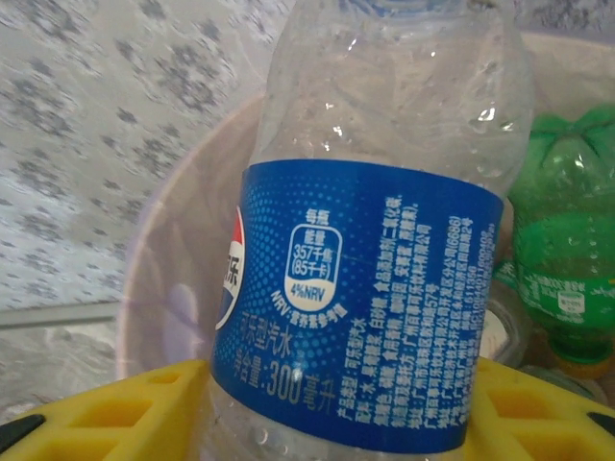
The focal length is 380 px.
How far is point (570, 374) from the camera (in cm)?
23.4
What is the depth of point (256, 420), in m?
0.060
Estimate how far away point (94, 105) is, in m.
0.261
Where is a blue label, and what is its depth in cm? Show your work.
Pixel: (349, 336)
Opposite edges: (331, 440), (376, 165)
Apparent size = √((376 − 331)² + (440 − 165)²) = 279 px
Real size ≈ 4.1 cm
Depth = focal length × real size / apparent size = 380 × 4.1 / 279 = 5.6 cm
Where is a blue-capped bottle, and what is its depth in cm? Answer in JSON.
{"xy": [391, 144], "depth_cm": 6.1}
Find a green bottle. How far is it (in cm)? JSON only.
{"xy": [562, 194], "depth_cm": 16.9}
